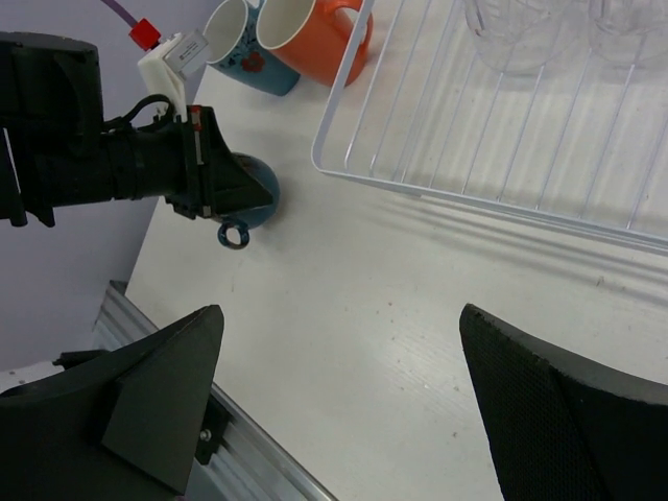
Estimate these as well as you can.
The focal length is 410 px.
### Which way is the dark blue mug at pixel (240, 57) from the gripper, left or right?
left

### How far does the orange mug at pixel (307, 33) sit to either side of the jaws? I need it in centimeters.
left: 3.2

### Distance, please: fingertips to the dish rack at pixel (557, 145). I need it in centimeters.
26.1

### Along the approach vector, what's the offset from the TCP to the dark blue mug at pixel (240, 57)? I need it in centimeters.
37.7

